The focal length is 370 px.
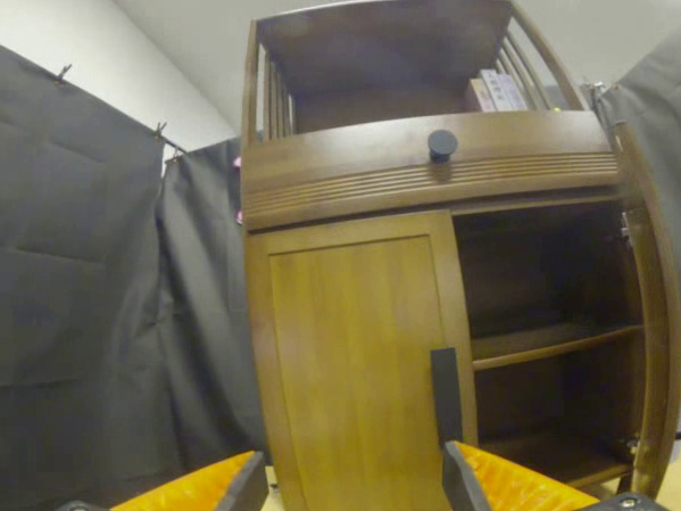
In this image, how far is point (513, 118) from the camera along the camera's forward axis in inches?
18.60

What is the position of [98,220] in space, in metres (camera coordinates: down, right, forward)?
(-0.153, -0.878, 1.108)

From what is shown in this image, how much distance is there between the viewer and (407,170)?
0.48m

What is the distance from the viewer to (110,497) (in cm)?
69.9

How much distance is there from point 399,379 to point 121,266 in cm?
114.6

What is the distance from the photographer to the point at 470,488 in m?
0.10

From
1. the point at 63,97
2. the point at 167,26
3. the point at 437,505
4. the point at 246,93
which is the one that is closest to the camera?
the point at 437,505

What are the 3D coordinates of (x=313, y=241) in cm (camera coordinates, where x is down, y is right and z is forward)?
(-2.1, -3.6, 47.9)

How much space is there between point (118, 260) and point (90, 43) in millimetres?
1749

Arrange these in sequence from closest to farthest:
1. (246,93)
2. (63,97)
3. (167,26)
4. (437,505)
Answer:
(437,505) < (246,93) < (63,97) < (167,26)

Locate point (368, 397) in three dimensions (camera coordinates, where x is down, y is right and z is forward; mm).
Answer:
(206, 36, 432)

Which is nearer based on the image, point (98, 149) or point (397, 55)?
point (397, 55)

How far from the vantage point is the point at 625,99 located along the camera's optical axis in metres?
0.58

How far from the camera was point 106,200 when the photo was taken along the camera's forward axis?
1.17 metres

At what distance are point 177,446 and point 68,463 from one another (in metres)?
0.45

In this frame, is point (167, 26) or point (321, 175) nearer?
point (321, 175)

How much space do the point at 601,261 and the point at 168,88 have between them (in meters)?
2.91

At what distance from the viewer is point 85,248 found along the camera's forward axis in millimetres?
1016

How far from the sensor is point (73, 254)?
3.137ft

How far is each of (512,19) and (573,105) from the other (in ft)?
1.03

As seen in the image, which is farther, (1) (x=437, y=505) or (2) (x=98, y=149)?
(2) (x=98, y=149)

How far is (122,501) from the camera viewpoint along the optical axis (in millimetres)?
725

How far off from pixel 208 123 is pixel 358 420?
302.7 centimetres
